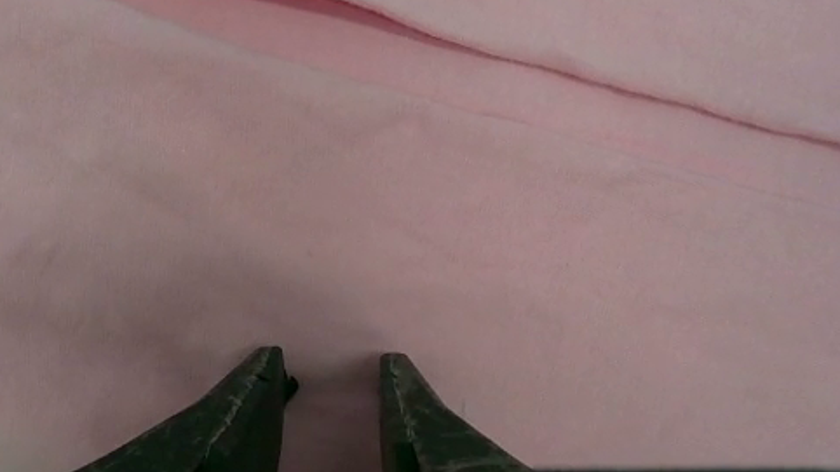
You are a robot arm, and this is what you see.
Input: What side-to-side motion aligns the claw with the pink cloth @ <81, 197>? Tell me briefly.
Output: Something like 2.1 inches to the left.
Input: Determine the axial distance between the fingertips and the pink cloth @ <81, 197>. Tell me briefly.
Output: 1.1 inches or so.
